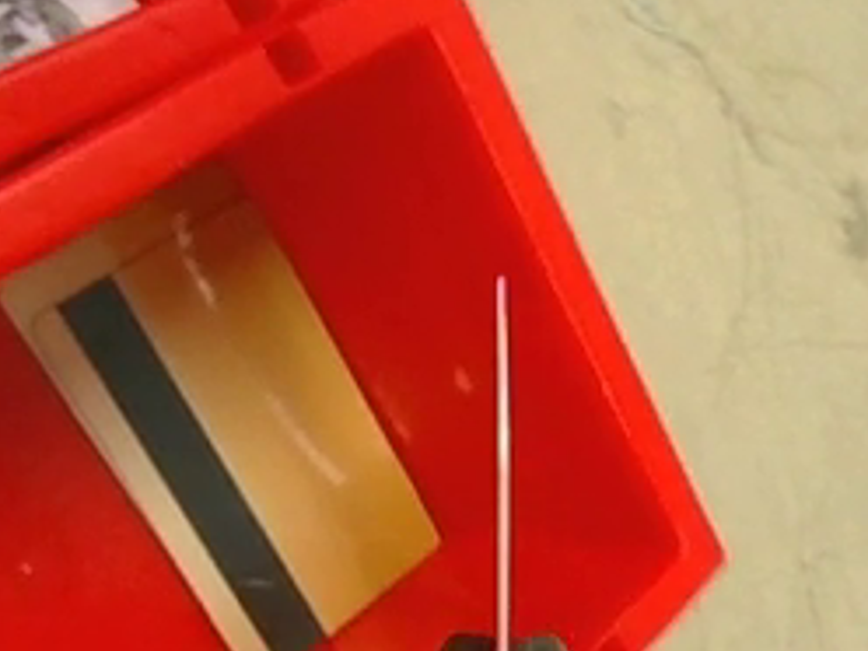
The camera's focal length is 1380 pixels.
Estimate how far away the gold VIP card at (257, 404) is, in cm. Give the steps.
Actual size ~ 5.2 cm
Edges: (128, 488), (337, 354)
Apparent size = sqrt((337 - 128)**2 + (488 - 354)**2) = 248 px
Distance from the camera = focal length * actual size / apparent size = 1380 * 5.2 / 248 = 28.9 cm
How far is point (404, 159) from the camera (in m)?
0.23
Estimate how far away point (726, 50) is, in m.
0.36
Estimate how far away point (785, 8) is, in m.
0.38
